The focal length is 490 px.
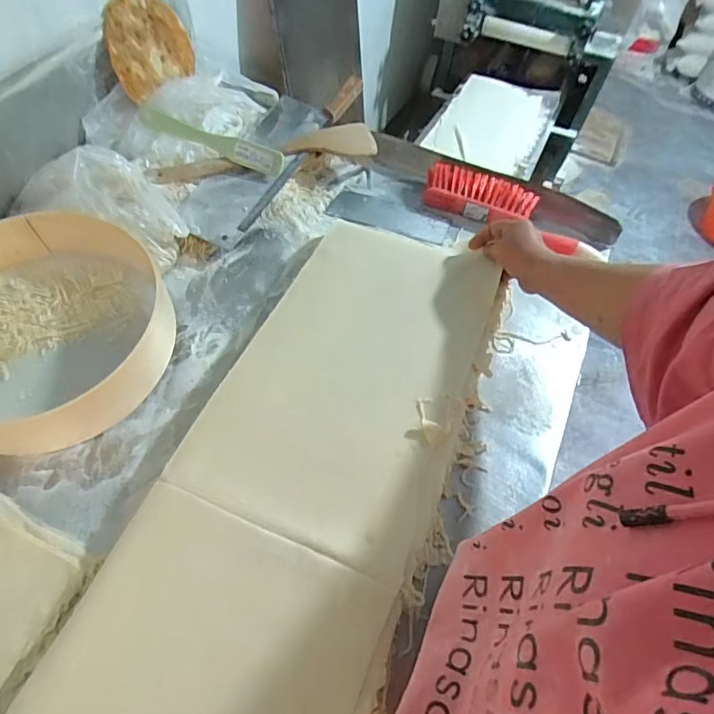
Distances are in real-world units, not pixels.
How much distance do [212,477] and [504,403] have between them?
0.354 m

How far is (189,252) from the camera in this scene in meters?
0.692

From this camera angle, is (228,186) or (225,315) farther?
(228,186)

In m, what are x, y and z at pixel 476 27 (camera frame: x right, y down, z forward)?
(0.364, -1.014, 1.543)

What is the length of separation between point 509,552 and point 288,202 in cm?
63.9

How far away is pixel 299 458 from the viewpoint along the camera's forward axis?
501 millimetres

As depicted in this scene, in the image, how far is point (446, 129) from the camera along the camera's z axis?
4.885 ft

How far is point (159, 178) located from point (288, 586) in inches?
23.46

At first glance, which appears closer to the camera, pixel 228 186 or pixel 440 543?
pixel 440 543

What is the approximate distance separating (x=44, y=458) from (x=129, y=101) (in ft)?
1.765

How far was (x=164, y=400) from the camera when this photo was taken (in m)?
0.577

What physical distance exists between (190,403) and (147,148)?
16.49 inches

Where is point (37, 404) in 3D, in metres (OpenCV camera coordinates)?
(-0.356, 0.053, 0.528)

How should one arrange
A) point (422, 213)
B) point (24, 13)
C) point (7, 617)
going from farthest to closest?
point (422, 213)
point (24, 13)
point (7, 617)

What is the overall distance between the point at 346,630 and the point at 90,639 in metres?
0.211

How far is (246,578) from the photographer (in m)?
0.428

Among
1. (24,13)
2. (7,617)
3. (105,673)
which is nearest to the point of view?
(105,673)

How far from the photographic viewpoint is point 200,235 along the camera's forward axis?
27.24 inches

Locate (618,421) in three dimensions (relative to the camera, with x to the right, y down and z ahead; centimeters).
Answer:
(76.4, 18.9, 148.5)

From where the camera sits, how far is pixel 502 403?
0.608m

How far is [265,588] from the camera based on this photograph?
42.5 cm

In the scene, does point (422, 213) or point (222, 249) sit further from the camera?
point (422, 213)

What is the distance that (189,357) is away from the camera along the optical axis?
0.614 metres
